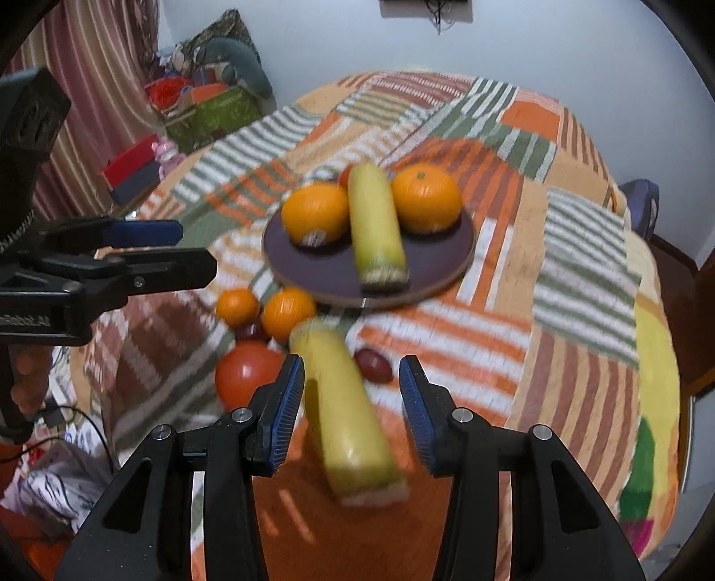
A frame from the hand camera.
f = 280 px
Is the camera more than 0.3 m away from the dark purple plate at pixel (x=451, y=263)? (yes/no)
no
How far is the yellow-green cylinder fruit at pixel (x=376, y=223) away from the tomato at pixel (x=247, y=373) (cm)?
approximately 13.1 cm
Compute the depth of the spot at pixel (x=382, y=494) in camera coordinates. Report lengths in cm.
approximately 10.0 cm
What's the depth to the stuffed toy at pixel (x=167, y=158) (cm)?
approximately 73.1 cm
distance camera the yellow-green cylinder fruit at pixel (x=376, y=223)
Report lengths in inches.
approximately 7.5 in
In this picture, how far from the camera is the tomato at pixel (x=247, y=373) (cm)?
approximately 13.3 cm
